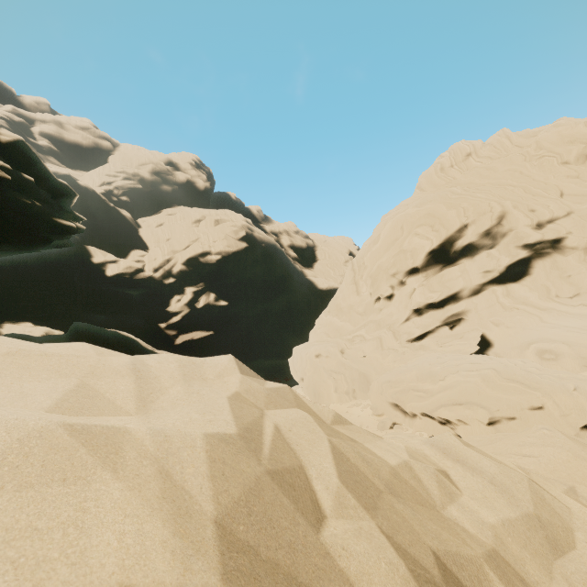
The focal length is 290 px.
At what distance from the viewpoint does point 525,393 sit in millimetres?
16375

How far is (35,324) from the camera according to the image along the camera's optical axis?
122ft

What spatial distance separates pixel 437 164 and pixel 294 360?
3351 cm

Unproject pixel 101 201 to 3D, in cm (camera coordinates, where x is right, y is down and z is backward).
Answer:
(-3818, -1831, -5831)

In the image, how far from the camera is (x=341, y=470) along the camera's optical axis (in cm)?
181

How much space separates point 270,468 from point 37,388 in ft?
4.65

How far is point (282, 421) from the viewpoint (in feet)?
7.02

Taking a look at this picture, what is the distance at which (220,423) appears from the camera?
1.69 m

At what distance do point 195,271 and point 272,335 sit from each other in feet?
69.8

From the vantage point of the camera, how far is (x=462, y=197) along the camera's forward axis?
2998 centimetres

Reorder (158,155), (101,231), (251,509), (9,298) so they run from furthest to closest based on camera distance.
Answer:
(158,155) → (101,231) → (9,298) → (251,509)

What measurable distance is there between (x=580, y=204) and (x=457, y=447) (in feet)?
126

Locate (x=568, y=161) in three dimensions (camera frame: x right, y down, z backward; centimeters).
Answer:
(3068, -1470, -3278)

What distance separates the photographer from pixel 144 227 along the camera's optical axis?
61.4 m

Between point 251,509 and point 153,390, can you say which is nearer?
point 251,509

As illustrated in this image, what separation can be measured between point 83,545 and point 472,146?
52630 mm

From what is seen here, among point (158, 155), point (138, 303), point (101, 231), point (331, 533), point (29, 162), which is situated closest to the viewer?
point (331, 533)

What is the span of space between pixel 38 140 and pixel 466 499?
9367 cm

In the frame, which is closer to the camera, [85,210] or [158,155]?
[85,210]

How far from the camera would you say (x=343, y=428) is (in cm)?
271

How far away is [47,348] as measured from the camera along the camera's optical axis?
216 cm

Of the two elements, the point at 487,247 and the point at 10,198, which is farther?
the point at 487,247

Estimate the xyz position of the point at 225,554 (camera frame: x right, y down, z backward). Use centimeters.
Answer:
(-22, 84, -94)
